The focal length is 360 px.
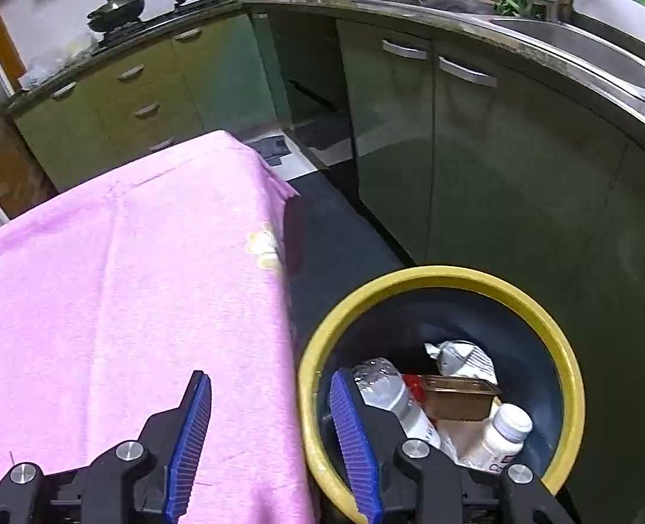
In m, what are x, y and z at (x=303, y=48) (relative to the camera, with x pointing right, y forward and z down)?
(-0.039, 1.119, -0.749)

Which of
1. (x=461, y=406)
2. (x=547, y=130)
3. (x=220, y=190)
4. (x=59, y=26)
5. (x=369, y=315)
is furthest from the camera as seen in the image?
(x=59, y=26)

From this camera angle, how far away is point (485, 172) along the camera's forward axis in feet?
2.02

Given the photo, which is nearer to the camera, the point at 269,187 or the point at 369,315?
the point at 369,315

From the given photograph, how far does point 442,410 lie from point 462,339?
0.09 metres

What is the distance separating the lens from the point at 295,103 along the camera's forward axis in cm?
149.0

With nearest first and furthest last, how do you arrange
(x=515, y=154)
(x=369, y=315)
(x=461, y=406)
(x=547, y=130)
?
(x=461, y=406)
(x=369, y=315)
(x=547, y=130)
(x=515, y=154)

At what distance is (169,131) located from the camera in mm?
1650

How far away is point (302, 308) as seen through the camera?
3.639ft

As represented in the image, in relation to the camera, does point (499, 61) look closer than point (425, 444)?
No

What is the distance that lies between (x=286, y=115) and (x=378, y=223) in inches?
31.75

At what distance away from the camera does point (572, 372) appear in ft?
0.76

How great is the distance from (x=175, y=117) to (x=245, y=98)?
370mm

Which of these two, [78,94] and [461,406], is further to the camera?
[78,94]

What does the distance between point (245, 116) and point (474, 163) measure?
1.46 meters

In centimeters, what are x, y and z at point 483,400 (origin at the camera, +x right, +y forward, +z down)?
(13.7, 26.6, 11.0)

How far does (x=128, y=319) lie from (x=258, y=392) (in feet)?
0.43

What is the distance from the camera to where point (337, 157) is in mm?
1343

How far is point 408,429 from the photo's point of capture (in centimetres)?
24.7

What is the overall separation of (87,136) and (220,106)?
27.19 inches

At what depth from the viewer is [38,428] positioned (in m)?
0.19

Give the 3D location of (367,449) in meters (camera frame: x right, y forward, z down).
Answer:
(0.012, 0.079, 0.045)

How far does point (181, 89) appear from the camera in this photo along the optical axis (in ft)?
5.04
